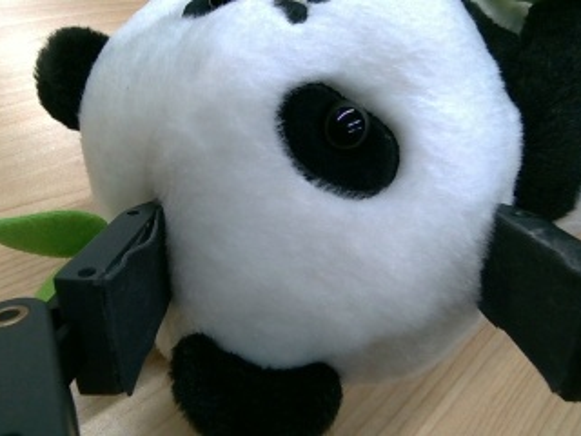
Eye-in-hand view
what is distance of the surface at (380, 253) to the camera
(in mm) 75 mm
Compute the depth of the surface at (391, 338) in camera coordinates. (in mm) 82 mm
What depth does the camera see the surface at (256, 162) at in mm? 77 mm
What's the z-distance of the surface at (509, 306) from the camera in mm? 78 mm
